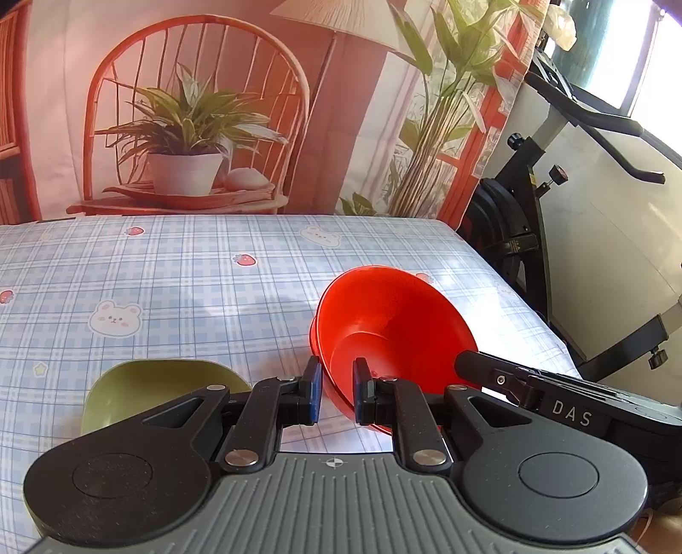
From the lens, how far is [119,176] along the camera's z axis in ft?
1.519

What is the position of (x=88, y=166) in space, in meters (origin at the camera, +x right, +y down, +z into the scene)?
(-0.446, -0.219, 0.421)

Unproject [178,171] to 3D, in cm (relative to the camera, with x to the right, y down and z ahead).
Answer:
(-28.3, -21.2, 50.4)

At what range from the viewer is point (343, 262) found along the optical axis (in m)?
0.469

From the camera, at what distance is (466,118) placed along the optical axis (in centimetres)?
62.2

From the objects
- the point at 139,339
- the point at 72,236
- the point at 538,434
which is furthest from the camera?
the point at 72,236

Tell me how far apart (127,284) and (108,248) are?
8.8 centimetres

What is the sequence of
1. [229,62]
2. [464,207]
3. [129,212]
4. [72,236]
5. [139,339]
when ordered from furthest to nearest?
[464,207]
[129,212]
[229,62]
[72,236]
[139,339]

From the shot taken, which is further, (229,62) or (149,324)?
(229,62)

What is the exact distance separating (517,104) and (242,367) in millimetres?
1195

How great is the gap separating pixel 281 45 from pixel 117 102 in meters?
0.290

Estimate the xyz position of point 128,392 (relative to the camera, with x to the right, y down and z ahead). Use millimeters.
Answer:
(-170, 87, 213)

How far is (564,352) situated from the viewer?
0.452 m

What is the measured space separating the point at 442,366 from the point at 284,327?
19.5cm

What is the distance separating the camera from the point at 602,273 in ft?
2.515

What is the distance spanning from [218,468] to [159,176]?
22.93 inches

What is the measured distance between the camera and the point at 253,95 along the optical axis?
0.462 m

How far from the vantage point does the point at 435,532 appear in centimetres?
3.8

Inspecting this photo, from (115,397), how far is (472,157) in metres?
0.843

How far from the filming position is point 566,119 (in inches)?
22.90

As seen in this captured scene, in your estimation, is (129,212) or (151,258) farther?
(129,212)

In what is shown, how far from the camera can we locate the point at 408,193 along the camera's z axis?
2.417ft

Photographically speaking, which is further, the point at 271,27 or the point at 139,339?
the point at 271,27
